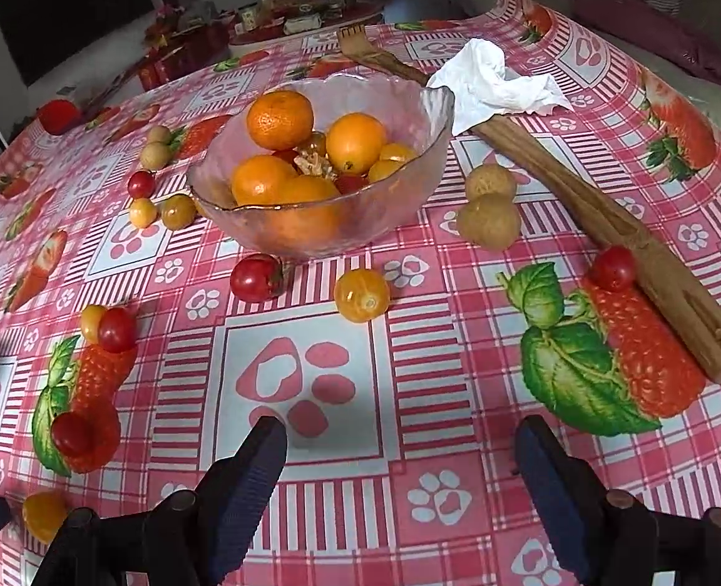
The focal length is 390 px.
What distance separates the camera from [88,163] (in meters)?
0.36

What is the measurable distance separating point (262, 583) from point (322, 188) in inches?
6.04

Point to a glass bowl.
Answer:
(409, 102)

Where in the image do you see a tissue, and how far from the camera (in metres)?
(494, 81), 0.209 metres

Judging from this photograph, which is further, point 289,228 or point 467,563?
point 289,228

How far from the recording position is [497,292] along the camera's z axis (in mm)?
151

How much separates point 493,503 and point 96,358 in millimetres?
200

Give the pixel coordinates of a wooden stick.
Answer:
(628, 234)

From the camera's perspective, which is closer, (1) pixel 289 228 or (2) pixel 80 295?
(1) pixel 289 228

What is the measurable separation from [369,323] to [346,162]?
0.09 m

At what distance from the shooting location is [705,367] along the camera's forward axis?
0.11m

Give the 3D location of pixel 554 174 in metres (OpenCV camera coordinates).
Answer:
(0.102, -0.065, 0.180)

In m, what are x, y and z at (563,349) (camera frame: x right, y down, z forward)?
(0.076, 0.021, 0.129)

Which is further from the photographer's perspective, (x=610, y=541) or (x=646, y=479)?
(x=646, y=479)

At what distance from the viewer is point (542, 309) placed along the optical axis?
0.14 m

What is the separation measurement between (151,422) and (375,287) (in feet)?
0.36

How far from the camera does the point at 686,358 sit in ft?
0.38

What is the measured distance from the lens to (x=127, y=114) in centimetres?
43.4

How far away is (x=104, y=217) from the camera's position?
10.26 inches

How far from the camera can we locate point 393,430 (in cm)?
12.4
